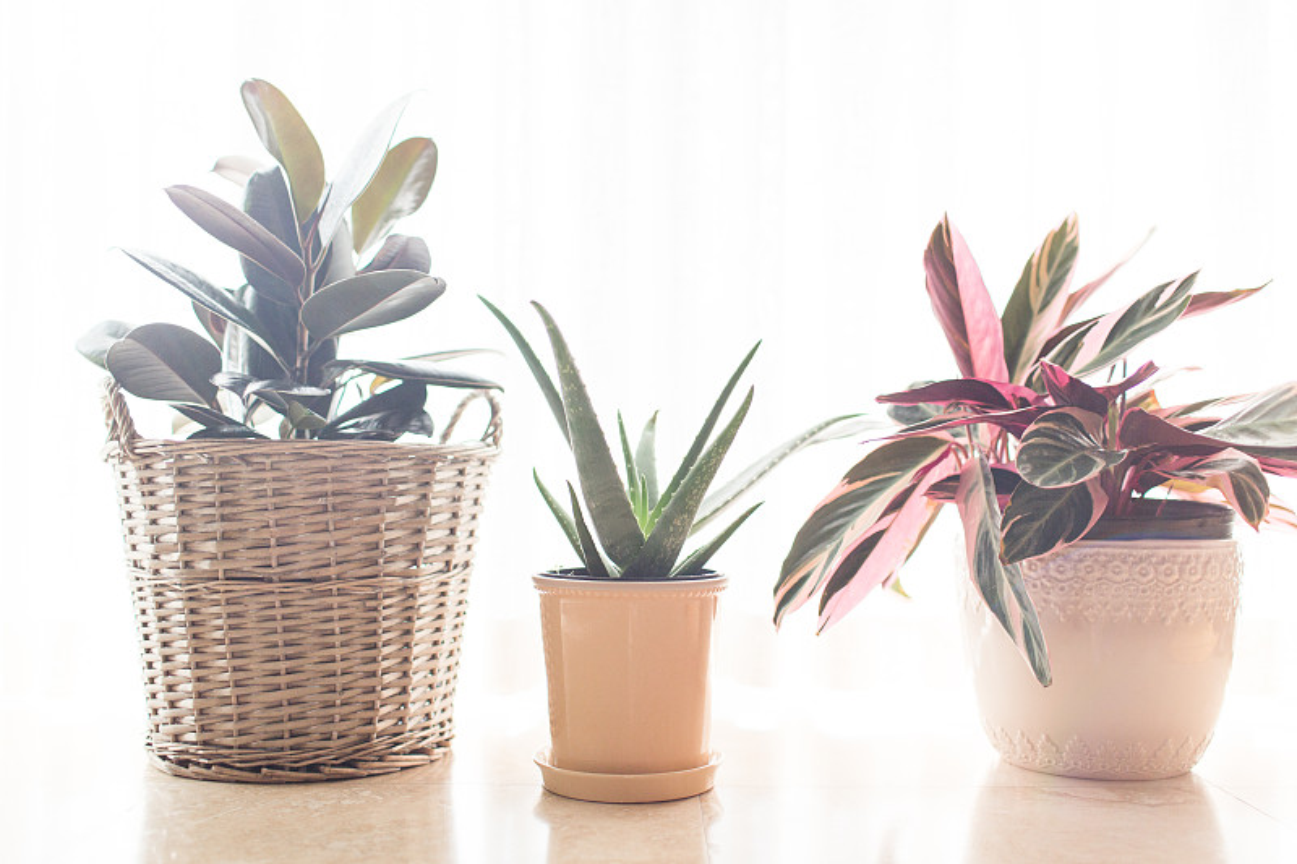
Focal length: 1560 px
Camera distance of the rubber plant at pixel x=295, y=290?
I'd estimate 106.9 centimeters.
Let me know the depth of the pot saucer at pixel x=626, y=783.
102.4 centimeters or so.
Depth estimate for the wicker basket planter at pixel x=299, y=598, please.
105.1 centimeters, roughly.
